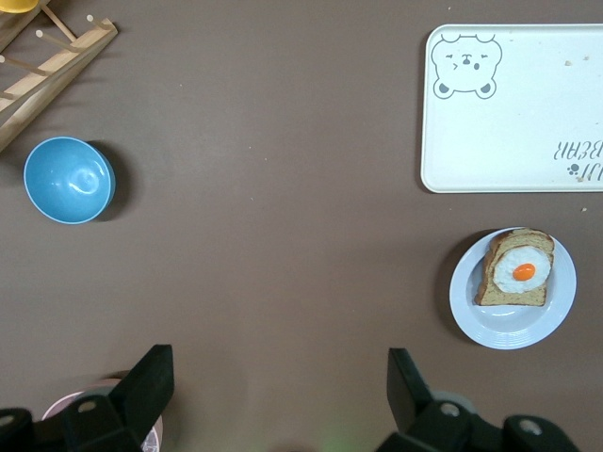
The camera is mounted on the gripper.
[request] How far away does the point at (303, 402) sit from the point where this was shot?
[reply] 0.690 m
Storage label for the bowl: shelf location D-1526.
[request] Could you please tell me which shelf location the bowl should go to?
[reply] The bowl should go to shelf location D-1526.
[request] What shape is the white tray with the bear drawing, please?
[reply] The tray is a rectangle with rounded corners.
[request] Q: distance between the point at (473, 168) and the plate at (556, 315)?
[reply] 0.304 m
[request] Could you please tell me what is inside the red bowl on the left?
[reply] The bowl is blue, and empty.
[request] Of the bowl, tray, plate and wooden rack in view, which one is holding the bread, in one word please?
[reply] Plate
